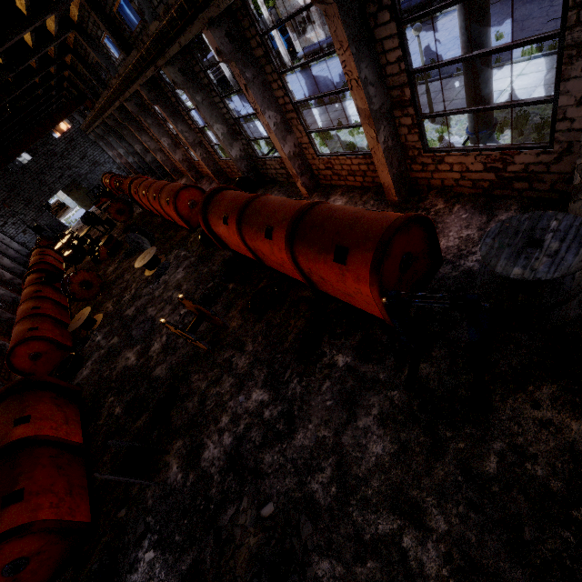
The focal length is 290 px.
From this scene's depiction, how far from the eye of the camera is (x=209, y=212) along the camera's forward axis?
39.8ft

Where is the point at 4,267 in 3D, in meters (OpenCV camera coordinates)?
(-29.90, -2.42, 30.33)

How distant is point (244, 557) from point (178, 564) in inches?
72.5

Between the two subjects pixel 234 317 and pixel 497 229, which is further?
pixel 234 317

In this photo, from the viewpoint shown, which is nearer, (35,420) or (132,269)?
(35,420)

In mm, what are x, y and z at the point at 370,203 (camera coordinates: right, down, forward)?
(2773, -3058, 10141)

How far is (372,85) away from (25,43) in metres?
19.5

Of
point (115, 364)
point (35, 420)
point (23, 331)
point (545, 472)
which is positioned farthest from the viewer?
point (23, 331)

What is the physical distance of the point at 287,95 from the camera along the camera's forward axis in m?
9.95

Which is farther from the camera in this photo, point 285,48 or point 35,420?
point 285,48

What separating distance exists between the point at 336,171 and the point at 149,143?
19682 mm

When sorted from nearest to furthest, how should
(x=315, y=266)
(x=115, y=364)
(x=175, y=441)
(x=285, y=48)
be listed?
(x=315, y=266), (x=175, y=441), (x=115, y=364), (x=285, y=48)

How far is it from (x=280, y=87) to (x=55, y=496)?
45.4 feet

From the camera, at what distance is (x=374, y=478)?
210 inches

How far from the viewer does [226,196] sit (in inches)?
454

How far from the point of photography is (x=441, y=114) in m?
7.04

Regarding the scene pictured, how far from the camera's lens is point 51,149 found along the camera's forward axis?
36.8 metres

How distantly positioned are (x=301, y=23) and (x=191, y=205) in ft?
94.1

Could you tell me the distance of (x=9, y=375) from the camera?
57.9ft

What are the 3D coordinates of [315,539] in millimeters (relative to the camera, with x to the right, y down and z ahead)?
(433, 4474, 5234)

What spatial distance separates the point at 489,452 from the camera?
4.78 metres

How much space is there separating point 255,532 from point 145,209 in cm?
2619

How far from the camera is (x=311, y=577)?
16.1 ft
